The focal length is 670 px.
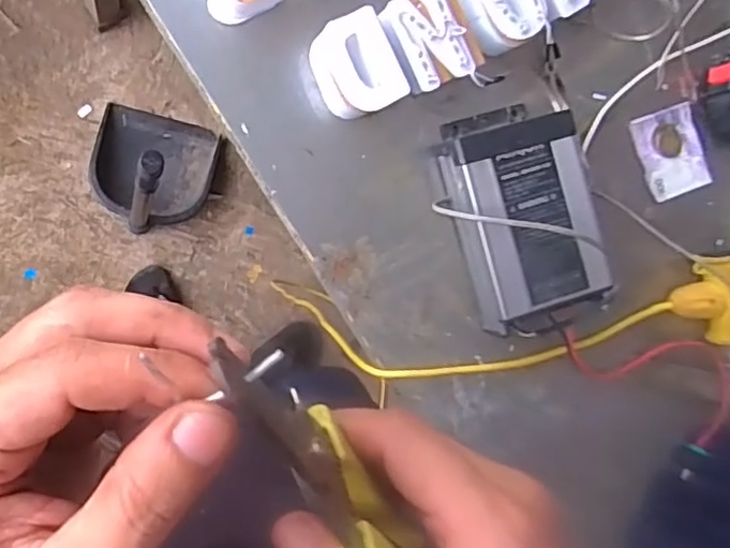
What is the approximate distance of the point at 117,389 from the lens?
165mm

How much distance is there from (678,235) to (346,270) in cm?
35.2

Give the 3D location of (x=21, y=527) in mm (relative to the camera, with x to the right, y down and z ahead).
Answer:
(-89, 66, 167)

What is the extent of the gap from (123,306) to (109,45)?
1215 millimetres

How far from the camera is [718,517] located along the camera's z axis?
2.377 ft

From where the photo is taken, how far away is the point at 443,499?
0.732 ft

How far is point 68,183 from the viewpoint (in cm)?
123.7

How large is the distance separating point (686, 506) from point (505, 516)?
1.897 ft

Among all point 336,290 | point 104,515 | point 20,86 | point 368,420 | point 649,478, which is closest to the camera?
point 104,515

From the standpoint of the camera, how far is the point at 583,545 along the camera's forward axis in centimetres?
69.8

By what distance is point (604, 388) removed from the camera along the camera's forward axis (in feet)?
2.298

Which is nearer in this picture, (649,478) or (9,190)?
(649,478)

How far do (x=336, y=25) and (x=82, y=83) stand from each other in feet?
2.821

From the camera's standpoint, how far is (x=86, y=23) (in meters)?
1.212

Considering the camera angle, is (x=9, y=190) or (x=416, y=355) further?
(x=9, y=190)

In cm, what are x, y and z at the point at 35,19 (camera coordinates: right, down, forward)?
(-65.4, -50.6, 119.5)

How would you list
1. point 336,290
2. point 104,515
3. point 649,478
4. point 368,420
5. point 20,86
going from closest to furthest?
point 104,515
point 368,420
point 336,290
point 649,478
point 20,86

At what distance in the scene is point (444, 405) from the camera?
651 millimetres

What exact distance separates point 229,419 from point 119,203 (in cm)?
119.7

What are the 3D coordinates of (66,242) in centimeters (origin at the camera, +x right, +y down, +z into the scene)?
(-59.3, -6.0, 124.4)

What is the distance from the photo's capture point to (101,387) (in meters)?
0.164

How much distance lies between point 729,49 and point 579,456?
0.439m

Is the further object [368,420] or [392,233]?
[392,233]
